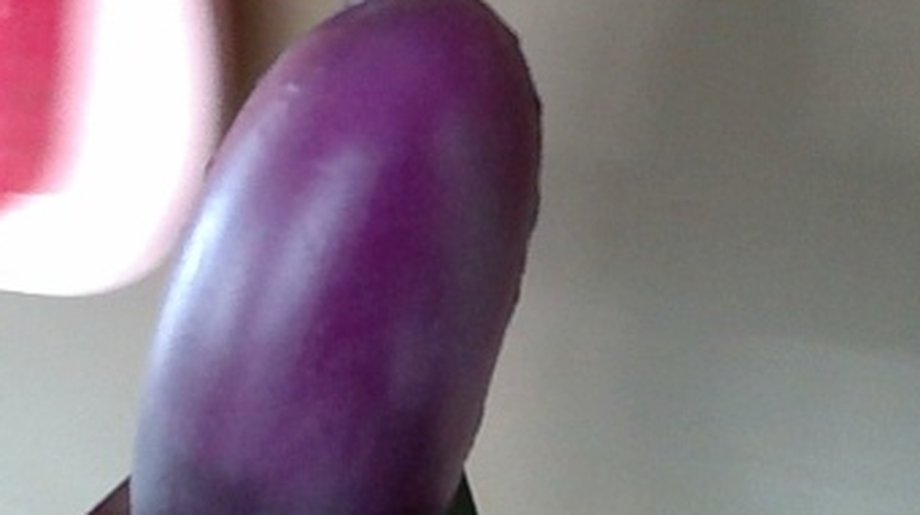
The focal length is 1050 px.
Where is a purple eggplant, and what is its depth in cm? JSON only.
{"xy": [343, 287], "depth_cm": 9.7}
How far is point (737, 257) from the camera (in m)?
0.20
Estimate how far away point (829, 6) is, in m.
0.17
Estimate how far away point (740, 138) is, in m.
0.19
